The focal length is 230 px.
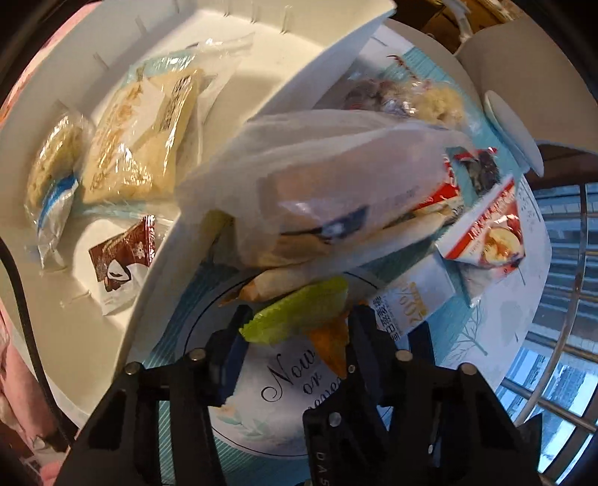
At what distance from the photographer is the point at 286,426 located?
16.3 centimetres

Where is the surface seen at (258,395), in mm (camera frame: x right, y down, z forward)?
(-32, 114, 158)

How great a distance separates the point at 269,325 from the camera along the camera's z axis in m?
0.10

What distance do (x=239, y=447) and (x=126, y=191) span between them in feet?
0.78

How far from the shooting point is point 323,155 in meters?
0.04

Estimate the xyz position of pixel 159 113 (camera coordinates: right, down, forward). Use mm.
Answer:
(-87, -88, 105)

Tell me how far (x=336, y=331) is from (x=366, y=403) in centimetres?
5.9

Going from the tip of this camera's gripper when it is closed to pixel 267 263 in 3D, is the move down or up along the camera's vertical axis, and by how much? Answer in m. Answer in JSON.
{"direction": "up", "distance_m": 0.031}

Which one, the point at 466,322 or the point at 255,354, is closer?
the point at 255,354

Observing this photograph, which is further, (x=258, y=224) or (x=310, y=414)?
(x=310, y=414)

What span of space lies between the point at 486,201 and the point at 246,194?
16.7 centimetres

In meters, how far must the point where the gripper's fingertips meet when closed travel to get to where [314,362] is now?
0.06

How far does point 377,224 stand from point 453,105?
182 millimetres

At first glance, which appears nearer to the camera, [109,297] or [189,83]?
[189,83]

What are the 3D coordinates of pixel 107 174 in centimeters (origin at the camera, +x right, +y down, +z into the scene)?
(-13.2, -5.5, 11.1)

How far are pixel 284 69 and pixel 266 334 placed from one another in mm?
198

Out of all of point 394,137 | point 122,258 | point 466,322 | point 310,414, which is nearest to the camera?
point 394,137

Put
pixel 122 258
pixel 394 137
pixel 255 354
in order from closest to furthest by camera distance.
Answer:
1. pixel 394 137
2. pixel 122 258
3. pixel 255 354

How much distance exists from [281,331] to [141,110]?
6.62 inches

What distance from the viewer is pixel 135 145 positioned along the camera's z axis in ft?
0.36

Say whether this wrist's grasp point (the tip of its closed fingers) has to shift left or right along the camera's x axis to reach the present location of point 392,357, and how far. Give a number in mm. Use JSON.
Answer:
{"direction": "right", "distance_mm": 36}

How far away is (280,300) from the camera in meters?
0.10

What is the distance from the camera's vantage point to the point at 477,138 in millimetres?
182

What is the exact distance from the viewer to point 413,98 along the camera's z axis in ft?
0.43

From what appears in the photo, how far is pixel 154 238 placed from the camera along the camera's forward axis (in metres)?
0.12

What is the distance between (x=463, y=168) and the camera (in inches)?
7.00

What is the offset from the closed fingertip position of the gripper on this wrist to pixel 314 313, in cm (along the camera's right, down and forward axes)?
(0.8, -0.8, -3.0)
